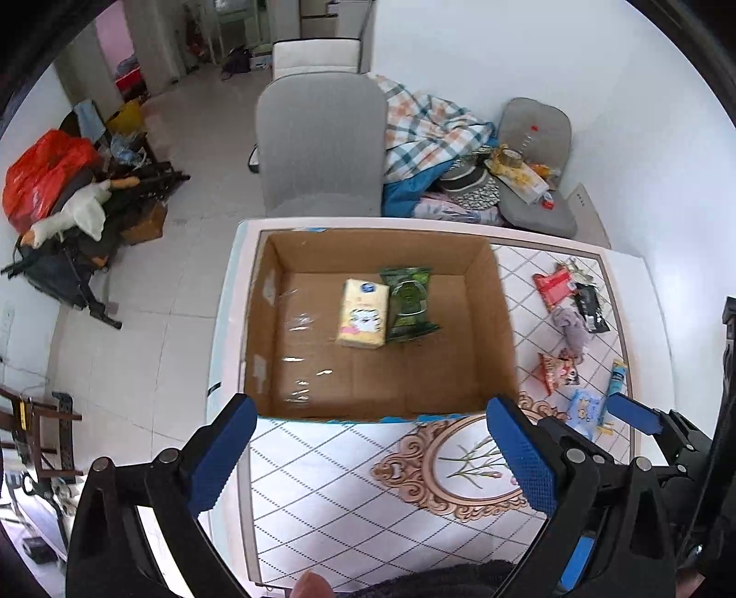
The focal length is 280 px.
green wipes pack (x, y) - (407,304)
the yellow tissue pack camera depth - 391 mm
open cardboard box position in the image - (502,322)
